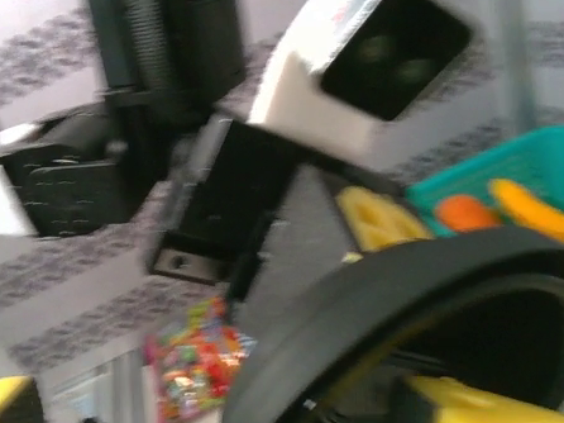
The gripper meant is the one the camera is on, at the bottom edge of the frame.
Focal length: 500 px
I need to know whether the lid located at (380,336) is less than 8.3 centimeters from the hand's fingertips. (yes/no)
Yes
